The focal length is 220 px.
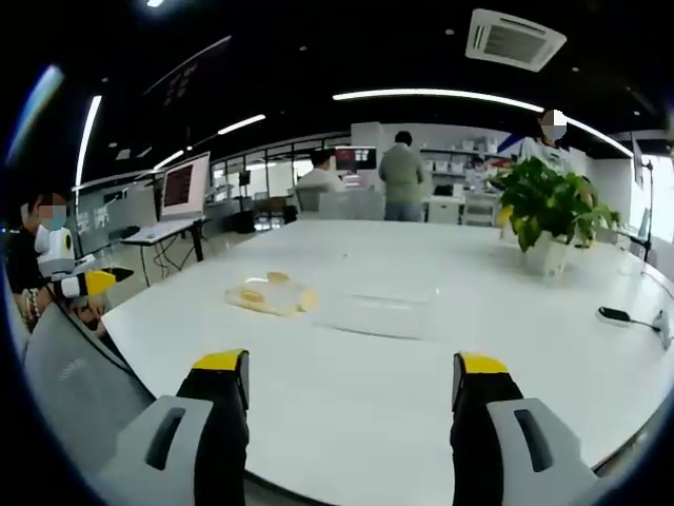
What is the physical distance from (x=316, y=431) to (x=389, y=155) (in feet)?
8.714

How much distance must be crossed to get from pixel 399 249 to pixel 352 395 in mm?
562

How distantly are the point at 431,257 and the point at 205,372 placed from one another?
0.632 meters

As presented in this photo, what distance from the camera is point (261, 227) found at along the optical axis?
4925 millimetres

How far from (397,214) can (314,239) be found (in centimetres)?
181.7

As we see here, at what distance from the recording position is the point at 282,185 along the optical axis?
5746mm

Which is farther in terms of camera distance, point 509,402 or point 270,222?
point 270,222

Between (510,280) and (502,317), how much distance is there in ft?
0.608

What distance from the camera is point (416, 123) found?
4704 millimetres

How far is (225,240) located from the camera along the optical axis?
13.641 ft

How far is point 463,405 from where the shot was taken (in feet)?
0.217

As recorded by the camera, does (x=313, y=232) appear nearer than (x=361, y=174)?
Yes

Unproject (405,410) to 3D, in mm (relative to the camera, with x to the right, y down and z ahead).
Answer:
(64, 162, 189)

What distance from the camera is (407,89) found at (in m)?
3.021

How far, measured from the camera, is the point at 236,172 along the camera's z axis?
5435 mm

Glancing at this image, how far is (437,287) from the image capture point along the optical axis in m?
0.450

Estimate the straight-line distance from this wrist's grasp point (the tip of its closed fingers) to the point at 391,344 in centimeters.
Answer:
19.1

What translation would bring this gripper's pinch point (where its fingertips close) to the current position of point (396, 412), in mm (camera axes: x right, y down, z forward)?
(42, 108, 60)

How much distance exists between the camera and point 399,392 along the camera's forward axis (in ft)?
0.702

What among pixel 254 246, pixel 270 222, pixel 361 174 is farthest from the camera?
pixel 270 222

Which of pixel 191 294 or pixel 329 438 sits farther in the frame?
pixel 191 294

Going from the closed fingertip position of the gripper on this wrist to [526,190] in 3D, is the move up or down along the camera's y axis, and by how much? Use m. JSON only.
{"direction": "up", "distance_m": 0.224}

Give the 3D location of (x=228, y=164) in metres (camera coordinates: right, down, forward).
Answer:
(-3.353, -2.619, 5.354)

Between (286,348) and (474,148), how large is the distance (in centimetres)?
606.5

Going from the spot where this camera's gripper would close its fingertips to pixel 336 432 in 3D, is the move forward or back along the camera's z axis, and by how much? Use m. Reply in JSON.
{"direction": "forward", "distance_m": 0.041}

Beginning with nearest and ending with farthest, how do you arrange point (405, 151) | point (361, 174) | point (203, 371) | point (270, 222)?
point (203, 371), point (405, 151), point (361, 174), point (270, 222)

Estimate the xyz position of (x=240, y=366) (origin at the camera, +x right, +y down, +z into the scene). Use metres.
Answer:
(-0.049, 0.051, 0.086)
